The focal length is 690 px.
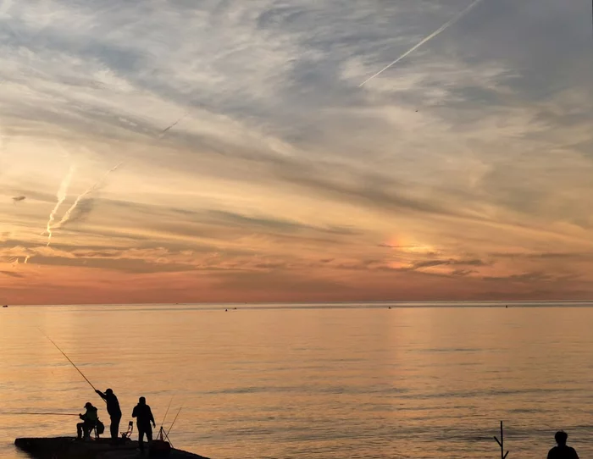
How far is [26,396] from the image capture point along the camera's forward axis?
59.8 m

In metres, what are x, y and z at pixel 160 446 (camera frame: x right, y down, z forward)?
(-5.56, 8.89, 28.27)

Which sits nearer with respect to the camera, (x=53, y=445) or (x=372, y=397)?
(x=53, y=445)

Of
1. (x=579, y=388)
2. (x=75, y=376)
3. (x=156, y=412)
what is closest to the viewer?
(x=156, y=412)

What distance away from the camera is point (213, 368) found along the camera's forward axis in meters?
79.1

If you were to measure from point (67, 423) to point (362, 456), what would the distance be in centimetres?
2114

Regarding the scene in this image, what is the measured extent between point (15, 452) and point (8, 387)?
2864 centimetres

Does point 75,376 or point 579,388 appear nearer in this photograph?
point 579,388

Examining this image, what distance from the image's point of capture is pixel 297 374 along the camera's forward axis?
236 ft

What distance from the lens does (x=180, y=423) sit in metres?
47.3

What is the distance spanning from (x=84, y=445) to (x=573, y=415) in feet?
109

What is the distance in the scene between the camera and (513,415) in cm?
4866

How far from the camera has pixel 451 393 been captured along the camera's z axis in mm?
58656

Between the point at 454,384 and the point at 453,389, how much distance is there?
2947 millimetres

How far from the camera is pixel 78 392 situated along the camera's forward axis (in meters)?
63.0

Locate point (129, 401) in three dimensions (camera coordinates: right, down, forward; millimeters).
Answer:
(-13694, 14110, 56531)

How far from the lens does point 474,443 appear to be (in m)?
40.5

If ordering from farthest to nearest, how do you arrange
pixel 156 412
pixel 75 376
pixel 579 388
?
1. pixel 75 376
2. pixel 579 388
3. pixel 156 412

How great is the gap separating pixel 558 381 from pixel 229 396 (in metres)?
31.4

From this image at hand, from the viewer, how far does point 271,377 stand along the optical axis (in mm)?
69938

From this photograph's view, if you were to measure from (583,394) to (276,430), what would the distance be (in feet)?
94.6

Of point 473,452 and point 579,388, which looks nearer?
point 473,452

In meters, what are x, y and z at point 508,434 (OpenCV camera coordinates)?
(13.03, 12.56, 42.41)
